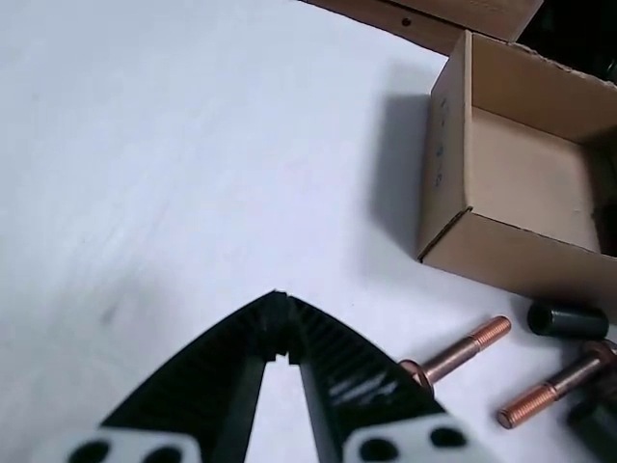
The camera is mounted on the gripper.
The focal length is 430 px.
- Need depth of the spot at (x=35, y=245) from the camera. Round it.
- 19 centimetres
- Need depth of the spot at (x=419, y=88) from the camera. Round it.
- 32 centimetres
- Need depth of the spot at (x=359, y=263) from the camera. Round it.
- 22 centimetres
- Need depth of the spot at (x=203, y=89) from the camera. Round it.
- 27 centimetres
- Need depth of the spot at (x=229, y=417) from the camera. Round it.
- 8 centimetres
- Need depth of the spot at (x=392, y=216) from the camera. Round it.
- 25 centimetres
